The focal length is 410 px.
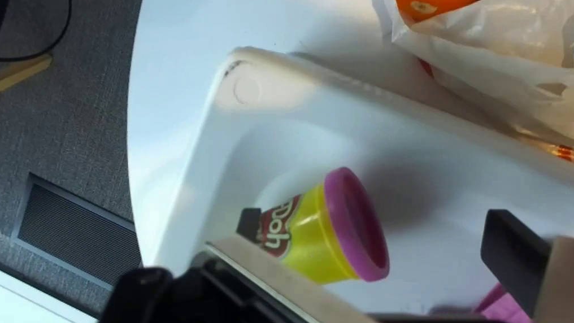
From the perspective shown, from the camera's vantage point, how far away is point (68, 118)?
1.220m

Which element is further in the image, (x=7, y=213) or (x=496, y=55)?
(x=7, y=213)

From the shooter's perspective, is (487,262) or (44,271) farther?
(44,271)

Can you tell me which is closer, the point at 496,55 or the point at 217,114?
the point at 217,114

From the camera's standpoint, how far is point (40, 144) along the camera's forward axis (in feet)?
4.099

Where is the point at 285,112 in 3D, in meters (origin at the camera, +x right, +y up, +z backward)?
(-0.001, 0.023, -0.191)

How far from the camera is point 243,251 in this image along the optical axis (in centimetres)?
11.9

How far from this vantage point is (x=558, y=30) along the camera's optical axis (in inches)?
8.82

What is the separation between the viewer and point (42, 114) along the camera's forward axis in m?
1.234

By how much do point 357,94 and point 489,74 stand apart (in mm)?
108

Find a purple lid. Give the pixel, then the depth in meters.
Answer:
[352,225], 0.159 meters

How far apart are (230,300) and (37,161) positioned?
4.499ft

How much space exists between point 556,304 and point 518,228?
5.5 cm

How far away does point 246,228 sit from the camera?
136mm

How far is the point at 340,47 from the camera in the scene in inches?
13.35

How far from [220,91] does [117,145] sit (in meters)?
1.105

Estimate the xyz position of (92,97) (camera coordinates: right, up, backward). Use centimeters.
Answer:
(-55.2, 18.1, -119.6)

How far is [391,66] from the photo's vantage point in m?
0.333
